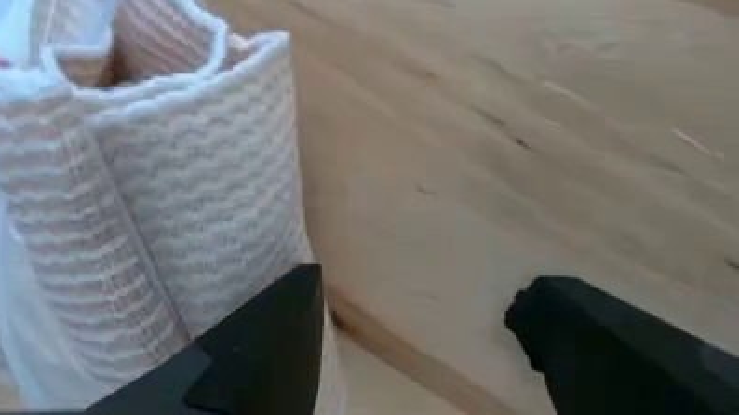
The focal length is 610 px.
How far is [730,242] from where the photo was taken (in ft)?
0.263

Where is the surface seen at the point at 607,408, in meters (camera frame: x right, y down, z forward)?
(0.031, 0.026, 0.080)

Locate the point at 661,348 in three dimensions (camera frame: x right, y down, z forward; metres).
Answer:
(0.035, 0.017, 0.072)

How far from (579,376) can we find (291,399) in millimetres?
42

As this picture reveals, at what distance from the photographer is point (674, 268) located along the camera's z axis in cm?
8.5

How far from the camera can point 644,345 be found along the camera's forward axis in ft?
0.242

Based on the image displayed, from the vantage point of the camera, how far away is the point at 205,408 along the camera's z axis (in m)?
0.060

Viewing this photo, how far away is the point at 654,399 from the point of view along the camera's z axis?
0.069m

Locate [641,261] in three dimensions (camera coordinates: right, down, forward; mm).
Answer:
(40, 8, 88)

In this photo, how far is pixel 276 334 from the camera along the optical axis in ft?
0.257

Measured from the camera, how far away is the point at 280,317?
0.083 metres

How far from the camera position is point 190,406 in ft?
0.197

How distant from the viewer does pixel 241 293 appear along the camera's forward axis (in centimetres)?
11.0

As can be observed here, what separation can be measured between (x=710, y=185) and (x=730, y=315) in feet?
0.062

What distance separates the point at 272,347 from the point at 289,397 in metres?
0.010
